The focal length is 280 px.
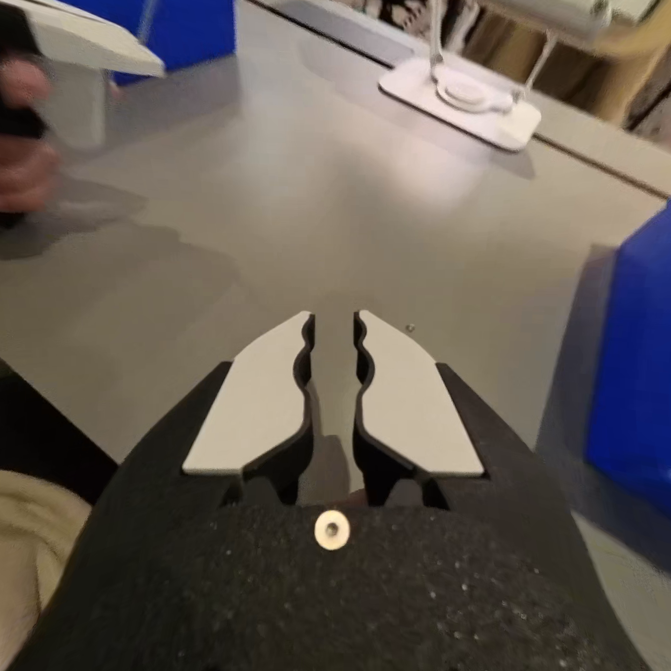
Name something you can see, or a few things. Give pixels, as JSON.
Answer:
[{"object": "tiny nut", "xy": [410, 327]}]

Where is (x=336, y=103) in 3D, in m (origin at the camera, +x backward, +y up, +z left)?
(-0.366, 0.301, -0.001)

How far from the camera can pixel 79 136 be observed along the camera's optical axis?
16.6cm

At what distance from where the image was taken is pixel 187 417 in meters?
0.07

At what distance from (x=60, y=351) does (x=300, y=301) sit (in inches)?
5.89

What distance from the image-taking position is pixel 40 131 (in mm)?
153

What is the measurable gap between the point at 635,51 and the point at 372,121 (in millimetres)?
249

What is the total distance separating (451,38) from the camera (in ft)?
6.24

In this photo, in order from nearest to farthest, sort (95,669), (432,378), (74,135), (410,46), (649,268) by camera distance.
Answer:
(95,669) → (432,378) → (74,135) → (649,268) → (410,46)

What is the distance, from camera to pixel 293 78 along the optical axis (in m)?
0.38

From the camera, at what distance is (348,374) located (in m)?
0.19

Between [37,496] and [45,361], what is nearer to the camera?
[45,361]

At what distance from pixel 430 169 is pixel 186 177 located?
0.853ft

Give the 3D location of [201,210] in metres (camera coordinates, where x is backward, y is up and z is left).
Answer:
(-0.242, 0.107, 0.115)

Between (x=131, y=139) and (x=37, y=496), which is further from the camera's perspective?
(x=131, y=139)

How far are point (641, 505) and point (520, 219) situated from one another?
26.5cm

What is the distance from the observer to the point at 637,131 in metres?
1.61

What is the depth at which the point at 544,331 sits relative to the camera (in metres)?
0.23
